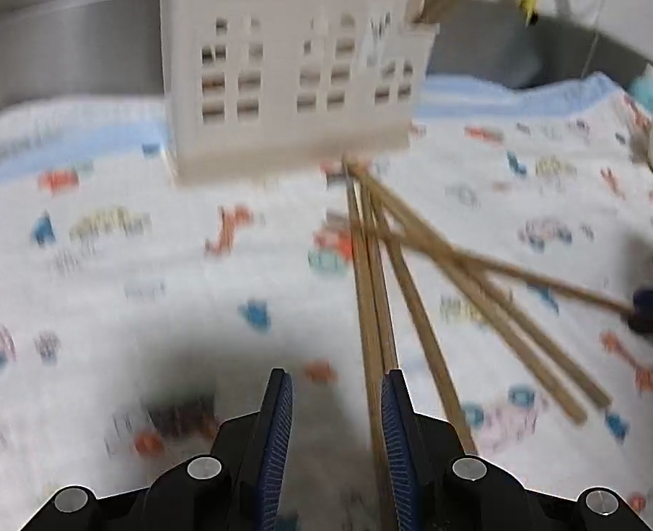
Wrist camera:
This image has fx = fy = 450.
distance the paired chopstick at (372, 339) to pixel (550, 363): 4 in
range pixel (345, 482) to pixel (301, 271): 5 in
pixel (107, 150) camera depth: 12 in
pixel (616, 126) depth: 19 in
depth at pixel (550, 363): 9 in
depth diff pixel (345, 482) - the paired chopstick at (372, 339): -2 in
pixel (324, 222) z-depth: 11 in
